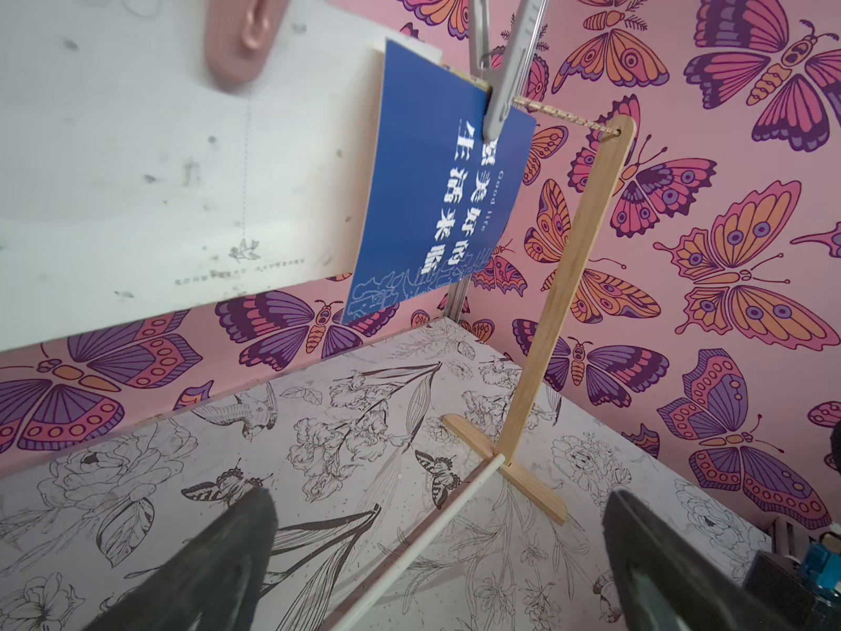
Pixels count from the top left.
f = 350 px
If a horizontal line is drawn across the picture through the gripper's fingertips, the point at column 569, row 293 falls above it.
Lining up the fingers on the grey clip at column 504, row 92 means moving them 3.0cm right and 9.8cm up.
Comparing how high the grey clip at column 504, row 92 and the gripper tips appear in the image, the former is higher.
